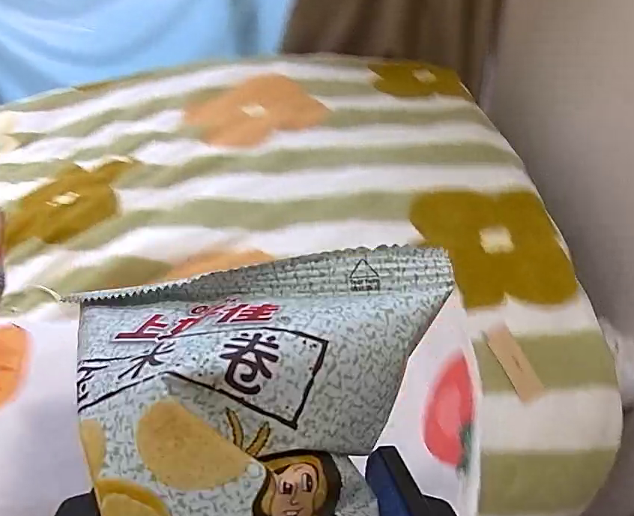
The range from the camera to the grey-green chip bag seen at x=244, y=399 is 0.087 meters.
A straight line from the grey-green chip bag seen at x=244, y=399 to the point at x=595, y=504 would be 0.879 meters long.
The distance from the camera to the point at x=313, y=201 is 0.700 meters.
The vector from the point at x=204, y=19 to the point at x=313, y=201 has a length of 0.911 meters.
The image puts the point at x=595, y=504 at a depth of 0.649 meters.
